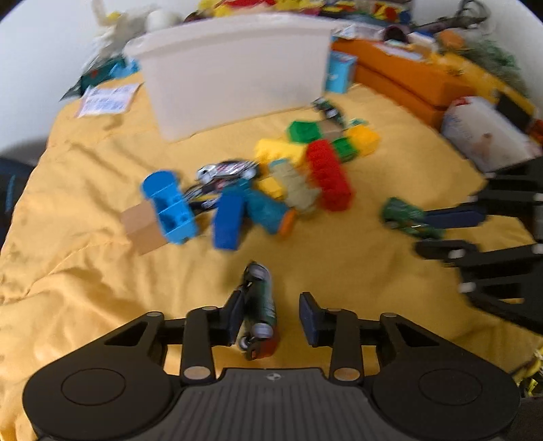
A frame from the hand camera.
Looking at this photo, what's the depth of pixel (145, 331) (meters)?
0.078 m
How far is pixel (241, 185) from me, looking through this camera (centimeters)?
19.3 cm
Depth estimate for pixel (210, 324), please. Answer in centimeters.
9.6 cm
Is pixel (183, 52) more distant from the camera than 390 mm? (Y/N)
N
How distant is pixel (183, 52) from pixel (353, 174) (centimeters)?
22.0 cm
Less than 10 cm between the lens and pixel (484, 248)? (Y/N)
N
